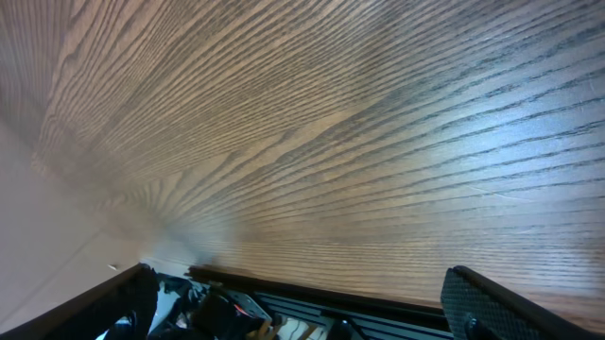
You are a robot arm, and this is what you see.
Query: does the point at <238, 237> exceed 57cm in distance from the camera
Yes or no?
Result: No.
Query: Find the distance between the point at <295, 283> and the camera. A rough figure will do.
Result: 40cm.
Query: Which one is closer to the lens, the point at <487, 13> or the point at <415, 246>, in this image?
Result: The point at <487, 13>.
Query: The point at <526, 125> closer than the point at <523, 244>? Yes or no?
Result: Yes.
